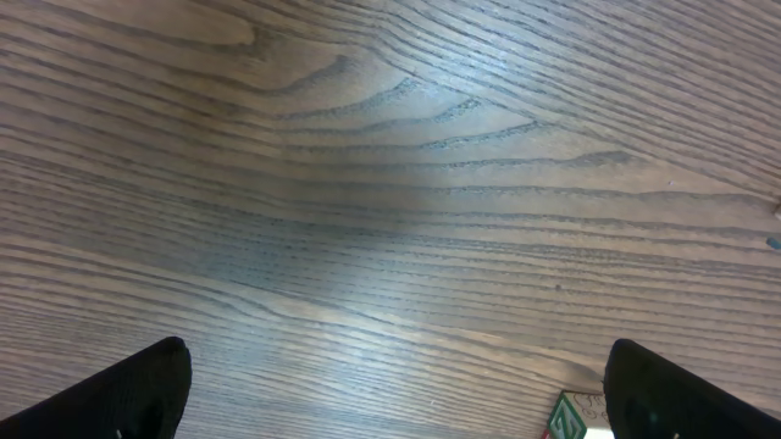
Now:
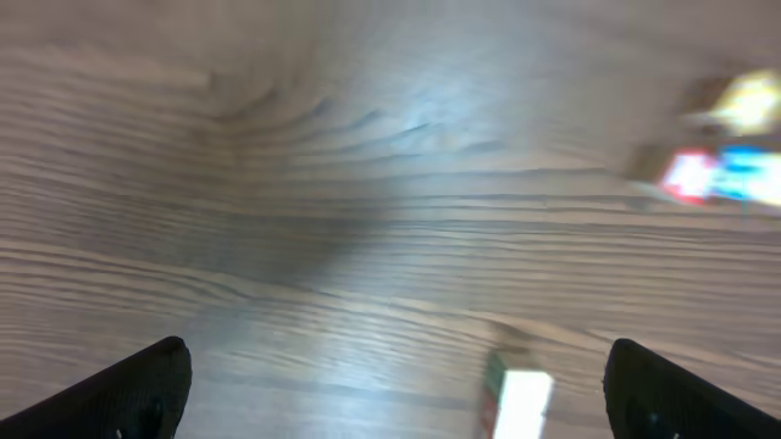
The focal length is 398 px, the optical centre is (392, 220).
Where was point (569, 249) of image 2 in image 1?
[675, 288]
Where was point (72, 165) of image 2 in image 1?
[63, 139]
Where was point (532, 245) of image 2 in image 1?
[633, 281]
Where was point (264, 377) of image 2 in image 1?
[294, 403]
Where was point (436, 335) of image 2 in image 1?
[499, 372]
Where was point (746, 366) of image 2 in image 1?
out of view
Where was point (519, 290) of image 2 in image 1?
[605, 330]
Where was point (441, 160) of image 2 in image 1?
[544, 170]
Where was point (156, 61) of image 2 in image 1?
[178, 3]
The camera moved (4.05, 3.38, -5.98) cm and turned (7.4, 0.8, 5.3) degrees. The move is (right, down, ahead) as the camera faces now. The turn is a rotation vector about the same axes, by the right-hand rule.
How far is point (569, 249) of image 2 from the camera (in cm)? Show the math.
In image 1: (675, 288)
Lens distortion: small
With the camera's turn undone = (675, 288) rotated by (-7.4, -0.8, -5.3) degrees = (682, 314)
Disparity in x = 682 - 569 = 113 px
Pixels from centre = 682 - 392 = 290 px
Depth = (focal length * move right - pixels from centre * move ahead) / disparity = (398 * 4.05 - 290 * (-5.98)) / 113 = (1611.9 - (-1734.2)) / 113 = 3346.1 / 113 = 29.6 cm
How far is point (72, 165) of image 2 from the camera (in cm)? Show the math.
In image 1: (63, 139)
Lens distortion: small
With the camera's turn undone = (63, 139) rotated by (-7.4, -0.8, -5.3) degrees = (54, 221)
Disparity in y = 221 - 165 = 56 px
Pixels from centre = 221 - 220 = 1 px
Depth = (focal length * move down - pixels from centre * move ahead) / disparity = (398 * 3.38 - 1 * (-5.98)) / 56 = (1345.24 - (-5.98)) / 56 = 1351.22 / 56 = 24.1 cm
